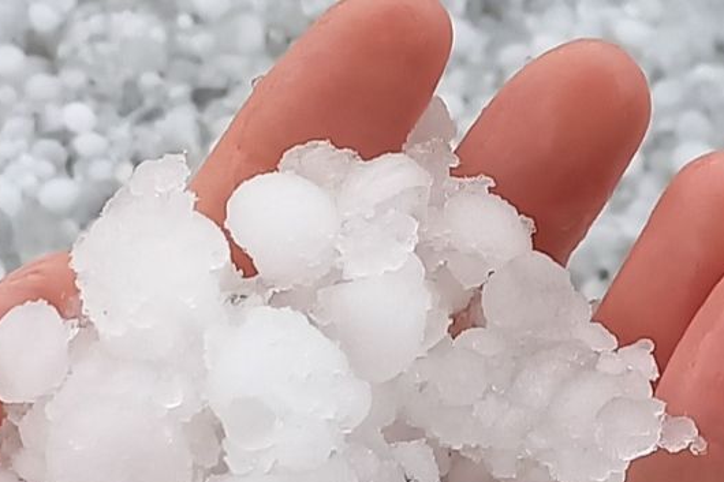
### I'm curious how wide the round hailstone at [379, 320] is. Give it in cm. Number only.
1.1

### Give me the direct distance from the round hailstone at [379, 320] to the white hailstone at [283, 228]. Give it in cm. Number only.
1.4

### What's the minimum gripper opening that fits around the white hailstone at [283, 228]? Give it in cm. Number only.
1.0

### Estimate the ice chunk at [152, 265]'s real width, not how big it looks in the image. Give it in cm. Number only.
1.6

